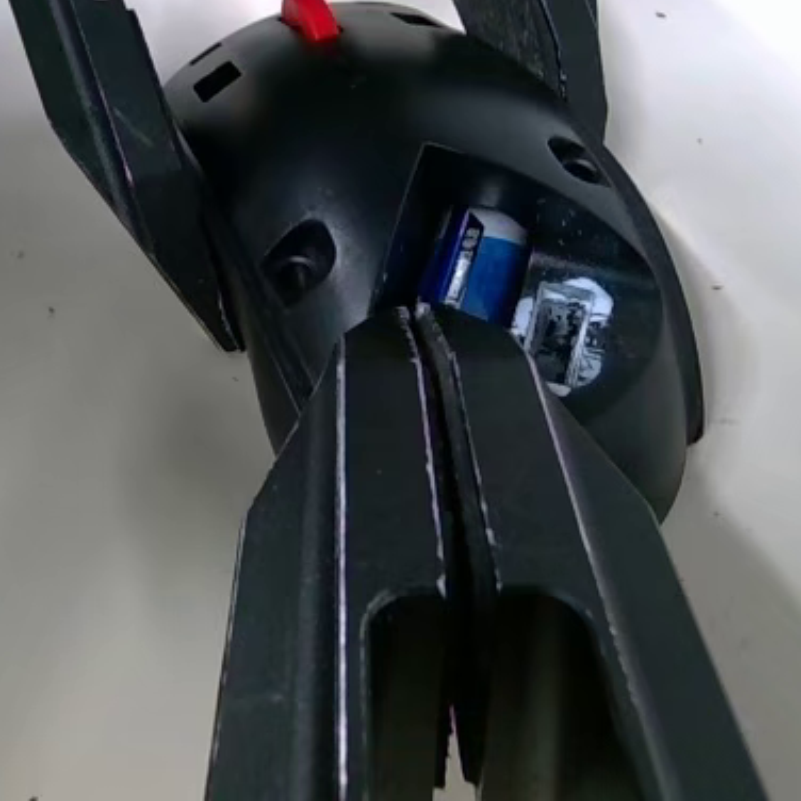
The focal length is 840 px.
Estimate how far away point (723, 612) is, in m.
0.09
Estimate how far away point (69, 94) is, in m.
0.11
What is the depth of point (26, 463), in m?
0.11
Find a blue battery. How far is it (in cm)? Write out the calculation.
Position in the image: (476, 269)
Opposite edges: (438, 248), (521, 275)
Size in pixels = √((521 − 438)² + (275 − 248)²) = 87 px
Physical size ≈ 1.1 cm
Depth = focal length × physical size / size in pixels = 840 × 1.1 / 87 = 10.6 cm
